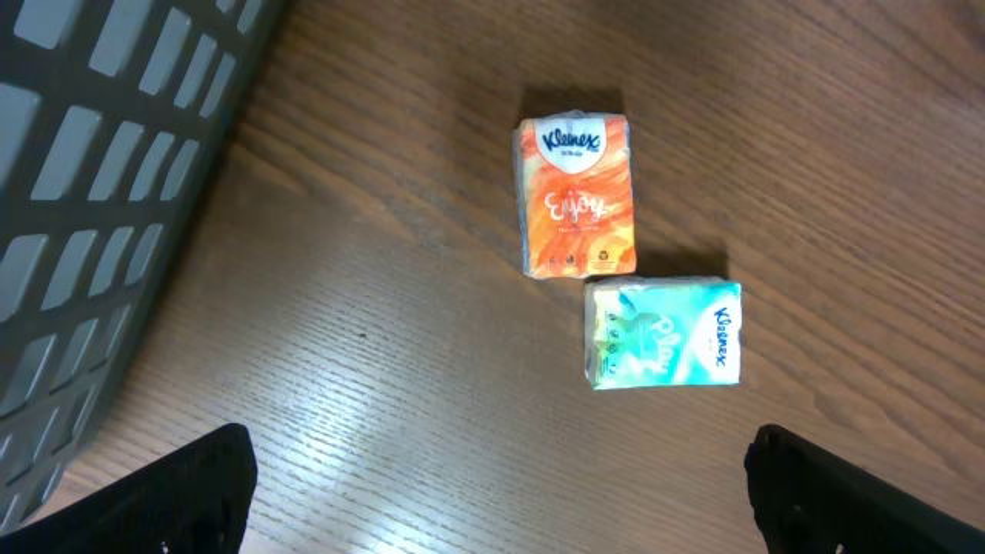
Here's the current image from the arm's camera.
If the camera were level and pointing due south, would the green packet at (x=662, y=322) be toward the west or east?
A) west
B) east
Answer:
A
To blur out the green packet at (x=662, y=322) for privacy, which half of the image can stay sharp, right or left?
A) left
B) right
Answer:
A
